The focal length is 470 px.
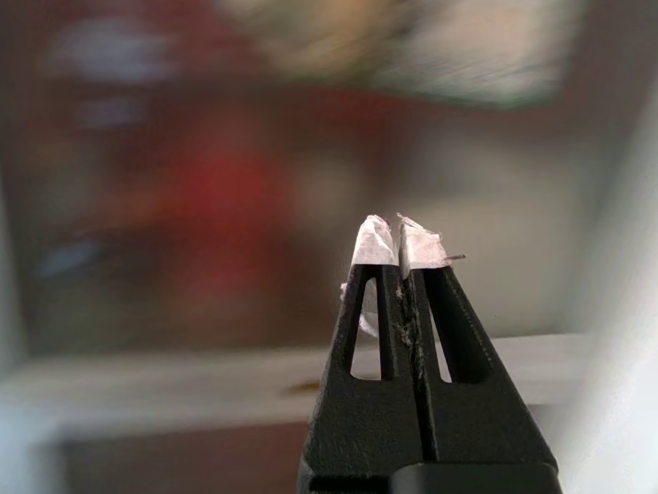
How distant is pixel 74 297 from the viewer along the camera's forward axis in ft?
1.37

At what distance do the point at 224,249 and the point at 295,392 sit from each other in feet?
0.53

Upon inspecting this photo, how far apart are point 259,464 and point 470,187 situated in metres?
0.36

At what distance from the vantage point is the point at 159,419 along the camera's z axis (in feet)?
1.51

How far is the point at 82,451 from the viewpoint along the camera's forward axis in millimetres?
463

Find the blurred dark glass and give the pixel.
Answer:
[128, 208]

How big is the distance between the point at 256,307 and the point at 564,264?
1.062ft

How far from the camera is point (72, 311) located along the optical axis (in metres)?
0.42

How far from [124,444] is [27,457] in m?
0.09

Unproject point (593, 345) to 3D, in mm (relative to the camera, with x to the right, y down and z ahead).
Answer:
(305, 114, 525)

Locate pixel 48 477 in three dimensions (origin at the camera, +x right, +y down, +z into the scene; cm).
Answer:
(-27.5, 22.6, 47.0)

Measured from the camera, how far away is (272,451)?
1.649 ft

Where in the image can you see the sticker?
(398, 47)

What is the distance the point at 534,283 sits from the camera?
19.20 inches

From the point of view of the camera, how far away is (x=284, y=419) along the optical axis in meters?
0.49

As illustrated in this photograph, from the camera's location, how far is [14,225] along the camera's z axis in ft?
1.28
